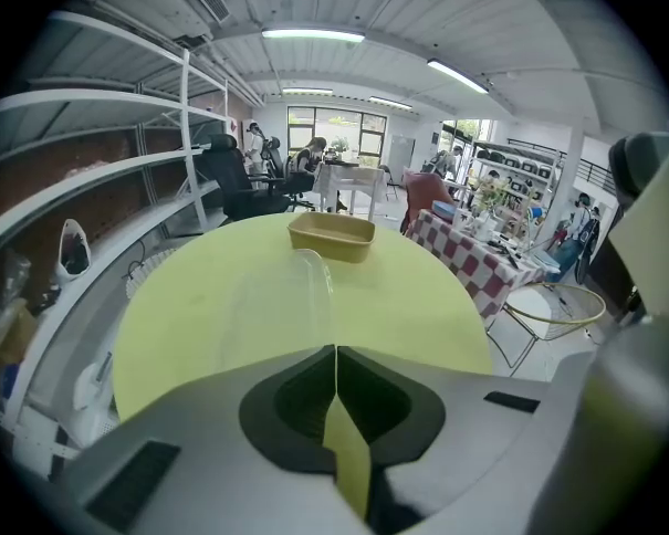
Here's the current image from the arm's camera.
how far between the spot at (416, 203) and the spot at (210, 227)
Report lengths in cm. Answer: approx. 219 centimetres
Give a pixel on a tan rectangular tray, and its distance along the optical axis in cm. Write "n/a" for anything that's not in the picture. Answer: (333, 232), 39 centimetres
